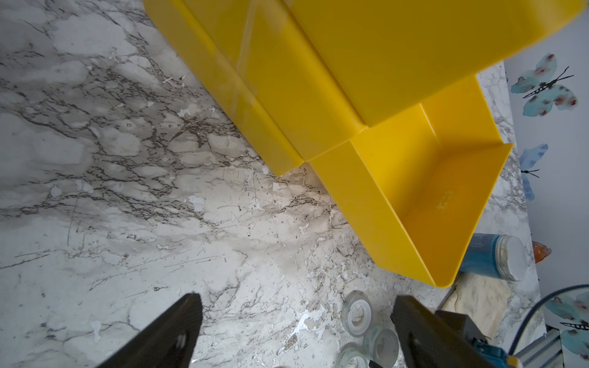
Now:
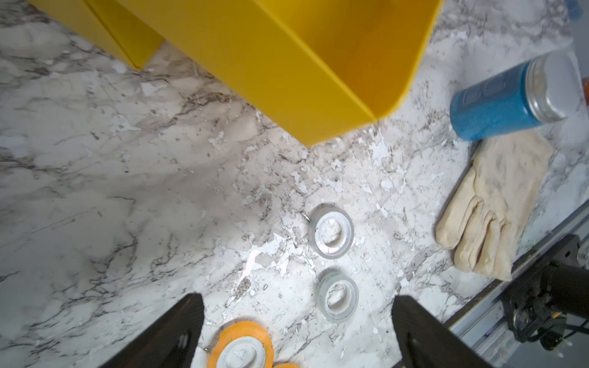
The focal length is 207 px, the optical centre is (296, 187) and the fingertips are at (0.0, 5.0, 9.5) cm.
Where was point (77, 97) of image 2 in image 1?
[238, 182]
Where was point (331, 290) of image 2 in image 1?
[348, 363]
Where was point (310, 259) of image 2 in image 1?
[339, 332]
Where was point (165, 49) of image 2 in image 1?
[294, 168]
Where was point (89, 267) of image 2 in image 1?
[207, 296]
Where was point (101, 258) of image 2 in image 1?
[215, 291]
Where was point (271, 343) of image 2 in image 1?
out of view
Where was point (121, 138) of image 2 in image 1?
[252, 213]
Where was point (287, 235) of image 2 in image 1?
[328, 309]
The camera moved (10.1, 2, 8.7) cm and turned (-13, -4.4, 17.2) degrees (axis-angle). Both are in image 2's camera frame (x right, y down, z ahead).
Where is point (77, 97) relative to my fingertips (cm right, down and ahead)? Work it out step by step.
In image 1: (238, 182)
Lens distortion: small
Without the rotation = (238, 182) rotated by (13, 4.4, -17.2) degrees = (248, 151)
Disparity in x = 248 - 77 = 171 px
Pixels from centre = 248 - 296 = -48 px
Depth = (focal length * move right - pixels from centre * move ahead) / disparity = (207 * 10.1 - (-48) * 8.7) / 171 = (2090.7 - (-417.6)) / 171 = 2508.3 / 171 = 14.7 cm
Right of the camera ~ -15.7 cm
Down from the camera ~ -6.0 cm
From the fingertips = (right, down, depth) - fingertips = (-15.7, -6.0, 14.7) - (0.0, 5.0, 9.5) = (-15.7, -11.0, 5.2) cm
Is that point where the fingertips would close? no
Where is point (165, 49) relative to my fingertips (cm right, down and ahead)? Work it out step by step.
In image 1: (294, 168)
Lens distortion: small
Without the rotation = (294, 168) rotated by (13, 4.4, -17.2) degrees = (297, 119)
Disparity in x = 297 - 165 = 132 px
Pixels from centre = 297 - 296 = 1 px
Depth = (focal length * move right - pixels from centre * move ahead) / disparity = (207 * 10.1 - 1 * 8.7) / 132 = (2090.7 - 8.7) / 132 = 2082 / 132 = 15.8 cm
Right of the camera ~ -10.1 cm
Down from the camera ~ -9.9 cm
From the fingertips = (right, down, depth) - fingertips = (-10.1, -9.9, 15.8) - (0.0, 5.0, 9.5) = (-10.1, -14.9, 6.3) cm
Is that point where the fingertips would close? no
